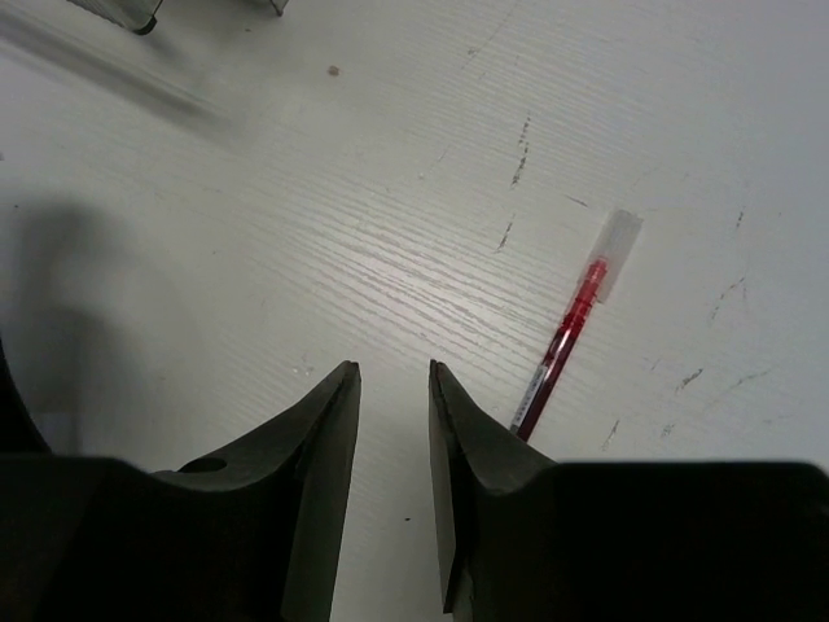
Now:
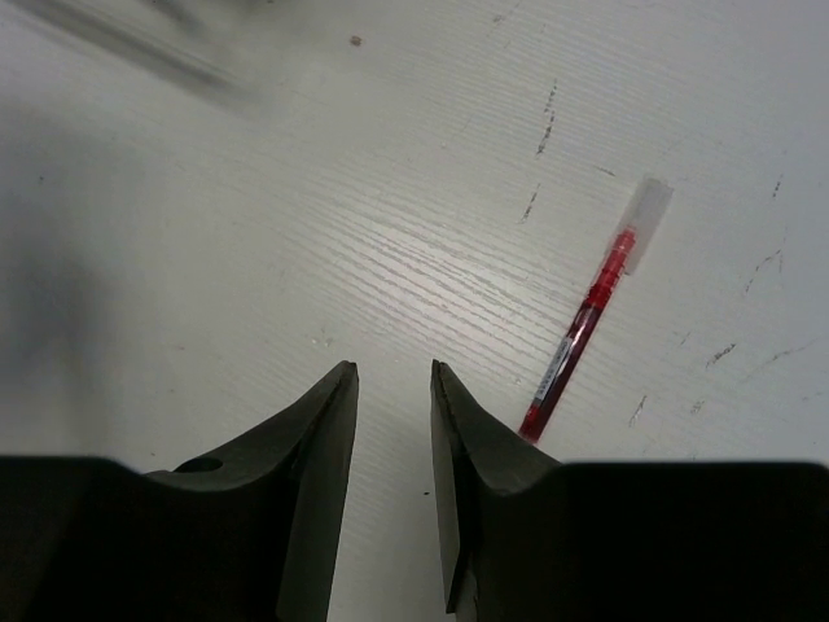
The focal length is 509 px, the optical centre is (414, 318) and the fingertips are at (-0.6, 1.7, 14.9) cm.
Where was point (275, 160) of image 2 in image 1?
[255, 190]
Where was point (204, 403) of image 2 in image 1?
[185, 433]
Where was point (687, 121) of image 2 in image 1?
[655, 153]
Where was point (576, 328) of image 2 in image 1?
[551, 356]
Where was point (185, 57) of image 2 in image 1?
[165, 86]
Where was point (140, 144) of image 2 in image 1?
[118, 173]
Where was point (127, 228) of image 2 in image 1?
[106, 258]
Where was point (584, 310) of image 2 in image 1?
[559, 338]
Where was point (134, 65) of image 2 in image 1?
[111, 93]
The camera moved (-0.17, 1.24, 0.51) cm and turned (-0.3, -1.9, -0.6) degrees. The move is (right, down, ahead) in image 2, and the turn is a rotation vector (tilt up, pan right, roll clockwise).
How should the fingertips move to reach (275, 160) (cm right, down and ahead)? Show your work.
In image 1: (255, 190)
Lens distortion: small
Without the rotation = (255, 190) rotated by (0.3, 1.9, 0.6) degrees = (274, 187)
Parallax in y = 187 - 160 = 27 px
Pixels from centre = 187 - 318 = -131 px
Depth = (focal length * move down - pixels from centre * move ahead) / parallax = (509 * 1.24 - (-131) * 0.51) / 27 = (631.16 - (-66.81)) / 27 = 697.97 / 27 = 25.9 cm
Right of the camera = (x - centre x) * depth / focal length = (275 - 414) * 25.9 / 509 = -7.1 cm
Down from the camera = (y - centre y) * depth / focal length = (160 - 318) * 25.9 / 509 = -8.0 cm
Offset = (right, down, depth) - fingertips = (-7.1, -8.0, 25.9) - (-0.6, 1.7, 14.9) = (-6.5, -9.7, 11.0) cm
Between the fingers? no
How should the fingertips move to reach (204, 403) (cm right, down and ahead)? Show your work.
In image 1: (185, 433)
Lens distortion: small
Without the rotation = (185, 433) rotated by (0.3, 1.9, 0.6) degrees = (204, 426)
Parallax in y = 426 - 403 = 23 px
Pixels from centre = 426 - 318 = 108 px
Depth = (focal length * move down - pixels from centre * move ahead) / parallax = (509 * 1.24 - 108 * 0.51) / 23 = (631.16 - 55.08) / 23 = 576.08 / 23 = 25.0 cm
Right of the camera = (x - centre x) * depth / focal length = (204 - 414) * 25.0 / 509 = -10.3 cm
Down from the camera = (y - centre y) * depth / focal length = (403 - 318) * 25.0 / 509 = 4.2 cm
Offset = (right, down, depth) - fingertips = (-10.3, 4.2, 25.0) - (-0.6, 1.7, 14.9) = (-9.7, 2.5, 10.1) cm
Between the fingers? no
